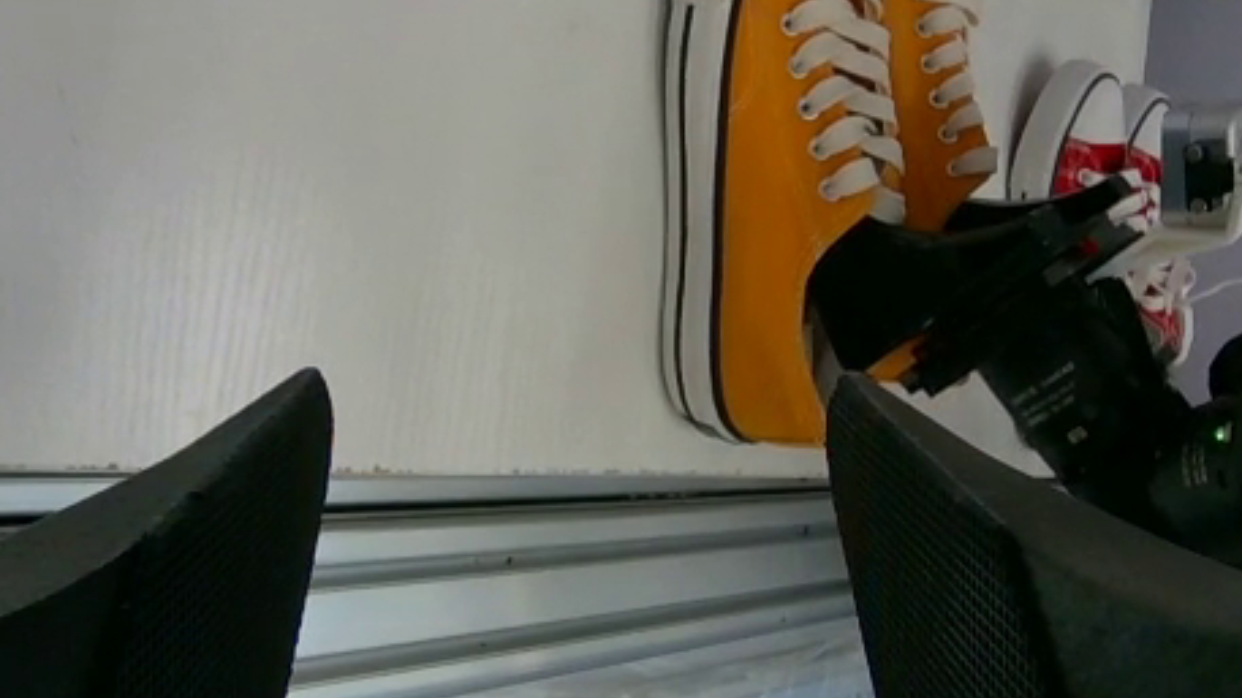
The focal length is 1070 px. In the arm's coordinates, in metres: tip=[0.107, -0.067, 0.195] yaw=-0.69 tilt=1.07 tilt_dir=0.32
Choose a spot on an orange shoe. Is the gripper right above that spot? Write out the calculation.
Orange shoe: pixel (775, 63)
Where the gripper would land: (92, 327)
Error right in the image ≈ 0.246 m
Error up in the image ≈ 0.093 m
Image right, in the arm's axes = (cos(yaw), sin(yaw)) = (cos(-0.69), sin(-0.69)) = (0.771, -0.637)
Image up, in the arm's axes = (-sin(yaw), cos(yaw)) = (0.637, 0.771)
Move = error right × image right + error up × image up = 0.246 × (0.771, -0.637) + 0.093 × (0.637, 0.771) = (0.249, -0.085) m
Goal = tip + move = (0.107, -0.067) + (0.249, -0.085) = (0.356, -0.152) m
Length of the move = √(0.249² + (-0.085)²) = 0.263 m
Lined up (within 0.02 m)? 0.263 ≥ 0.02, so no
